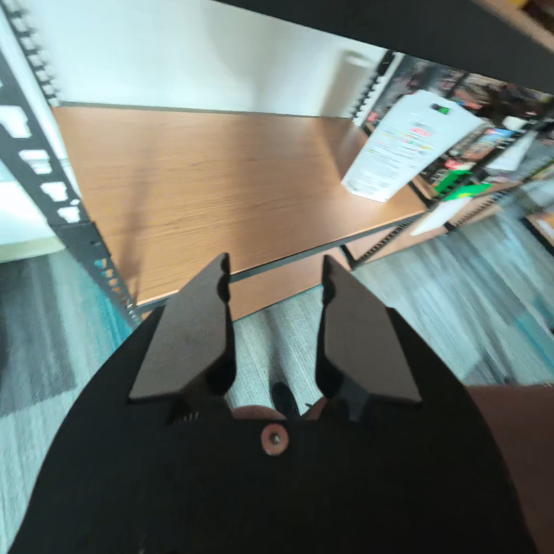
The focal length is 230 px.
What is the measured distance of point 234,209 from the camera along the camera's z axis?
2.179 ft

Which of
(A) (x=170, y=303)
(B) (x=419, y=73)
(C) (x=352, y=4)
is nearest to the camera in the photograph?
(A) (x=170, y=303)

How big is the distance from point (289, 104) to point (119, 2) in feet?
1.984

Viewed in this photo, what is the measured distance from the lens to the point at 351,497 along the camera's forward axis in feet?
0.138

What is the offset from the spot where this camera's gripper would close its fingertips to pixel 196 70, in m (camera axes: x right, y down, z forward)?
(-0.248, -0.624, 0.568)

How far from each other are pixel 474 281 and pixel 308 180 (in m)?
2.085

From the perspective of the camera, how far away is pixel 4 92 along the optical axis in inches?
5.26

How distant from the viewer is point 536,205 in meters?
3.213

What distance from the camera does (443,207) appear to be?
1.169 m

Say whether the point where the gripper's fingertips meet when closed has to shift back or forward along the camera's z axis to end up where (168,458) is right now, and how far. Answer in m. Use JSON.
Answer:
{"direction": "back", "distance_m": 0.105}

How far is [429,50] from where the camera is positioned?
0.262 metres

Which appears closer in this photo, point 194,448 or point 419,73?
point 194,448

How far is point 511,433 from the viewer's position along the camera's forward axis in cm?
15.6

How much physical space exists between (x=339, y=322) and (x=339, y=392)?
0.079 ft

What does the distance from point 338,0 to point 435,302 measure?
2020mm

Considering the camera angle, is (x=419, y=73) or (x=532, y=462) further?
(x=419, y=73)

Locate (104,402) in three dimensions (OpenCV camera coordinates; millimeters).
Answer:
(-45, 32, 60)

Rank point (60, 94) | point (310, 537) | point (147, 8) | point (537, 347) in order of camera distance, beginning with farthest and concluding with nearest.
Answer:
point (537, 347), point (60, 94), point (147, 8), point (310, 537)

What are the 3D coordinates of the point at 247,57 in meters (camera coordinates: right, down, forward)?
(-0.095, -0.710, 0.753)

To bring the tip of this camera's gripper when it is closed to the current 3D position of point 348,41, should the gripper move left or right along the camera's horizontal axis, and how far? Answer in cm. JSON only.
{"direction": "right", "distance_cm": 26.3}

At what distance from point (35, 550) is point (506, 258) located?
345.6cm

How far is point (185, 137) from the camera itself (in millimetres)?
725

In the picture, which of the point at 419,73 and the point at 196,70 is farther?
the point at 419,73

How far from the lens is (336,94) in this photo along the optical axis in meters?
1.030

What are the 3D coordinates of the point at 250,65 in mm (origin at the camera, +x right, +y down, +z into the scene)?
(-88, -707, 777)

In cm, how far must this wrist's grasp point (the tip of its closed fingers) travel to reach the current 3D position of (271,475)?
12.0

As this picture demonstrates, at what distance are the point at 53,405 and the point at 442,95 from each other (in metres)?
1.946
